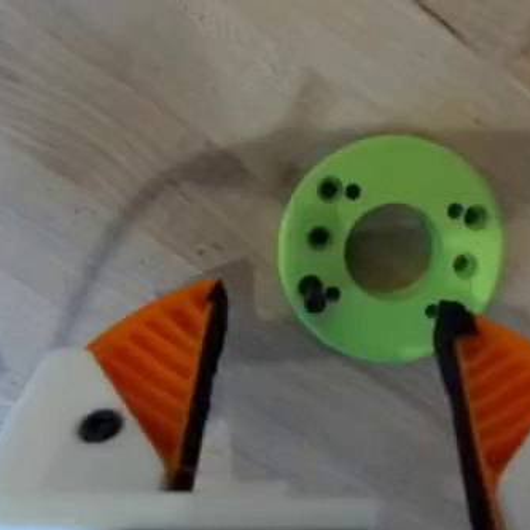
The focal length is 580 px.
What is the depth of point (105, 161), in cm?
23.0
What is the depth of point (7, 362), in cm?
24.0
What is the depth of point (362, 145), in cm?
21.8
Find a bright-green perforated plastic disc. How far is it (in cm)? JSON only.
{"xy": [374, 325], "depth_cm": 22.7}
